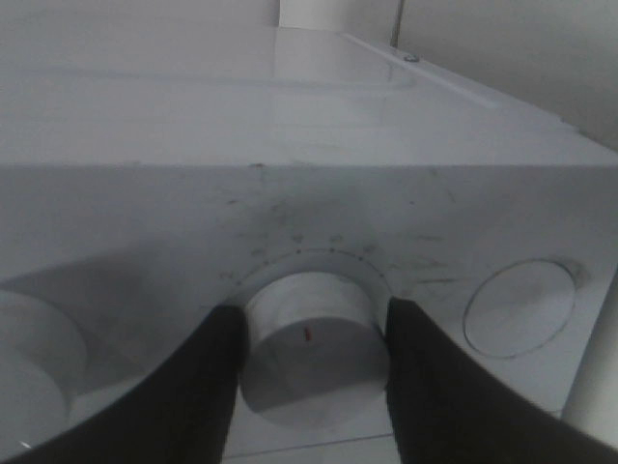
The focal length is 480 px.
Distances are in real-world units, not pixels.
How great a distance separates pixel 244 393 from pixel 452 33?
0.239 meters

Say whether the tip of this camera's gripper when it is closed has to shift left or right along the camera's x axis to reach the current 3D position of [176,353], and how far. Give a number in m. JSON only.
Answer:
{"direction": "left", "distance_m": 0.025}

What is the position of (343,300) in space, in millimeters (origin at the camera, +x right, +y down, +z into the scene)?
(8, 20, 111)

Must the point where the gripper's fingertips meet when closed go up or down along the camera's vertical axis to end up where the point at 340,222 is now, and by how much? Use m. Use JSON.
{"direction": "up", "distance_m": 0.029}

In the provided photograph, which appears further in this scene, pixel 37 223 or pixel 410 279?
pixel 410 279

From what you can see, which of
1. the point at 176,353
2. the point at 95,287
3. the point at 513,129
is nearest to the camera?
the point at 176,353

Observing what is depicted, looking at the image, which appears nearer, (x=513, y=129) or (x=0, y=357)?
(x=0, y=357)

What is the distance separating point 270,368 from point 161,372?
3.1 centimetres

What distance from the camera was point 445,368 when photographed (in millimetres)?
86

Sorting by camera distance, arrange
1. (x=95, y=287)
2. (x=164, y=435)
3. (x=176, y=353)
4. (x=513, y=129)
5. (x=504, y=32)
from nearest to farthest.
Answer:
(x=164, y=435) → (x=176, y=353) → (x=95, y=287) → (x=513, y=129) → (x=504, y=32)

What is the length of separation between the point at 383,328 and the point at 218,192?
0.059m

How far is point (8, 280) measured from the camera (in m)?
0.109

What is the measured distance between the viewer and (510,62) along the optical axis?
222 mm

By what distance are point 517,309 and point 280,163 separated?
0.277ft

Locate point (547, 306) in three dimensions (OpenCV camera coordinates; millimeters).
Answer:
(70, 27, 143)

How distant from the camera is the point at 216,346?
95 millimetres

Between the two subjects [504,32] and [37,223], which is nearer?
[37,223]

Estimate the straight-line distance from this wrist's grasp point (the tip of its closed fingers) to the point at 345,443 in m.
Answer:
0.056

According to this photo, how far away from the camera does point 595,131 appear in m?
0.172

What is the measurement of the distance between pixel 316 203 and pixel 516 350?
84 mm

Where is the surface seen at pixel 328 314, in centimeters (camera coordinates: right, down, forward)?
(0.4, 2.2, 10.6)

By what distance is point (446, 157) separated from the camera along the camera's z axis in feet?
0.394

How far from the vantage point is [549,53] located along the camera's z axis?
197mm

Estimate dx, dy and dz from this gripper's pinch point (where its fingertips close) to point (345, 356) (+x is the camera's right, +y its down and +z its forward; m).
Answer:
(0.008, 0.001, -0.011)

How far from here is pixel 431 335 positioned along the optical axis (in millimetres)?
98

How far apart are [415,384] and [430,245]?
0.042 metres

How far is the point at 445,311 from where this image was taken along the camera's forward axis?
0.449 feet
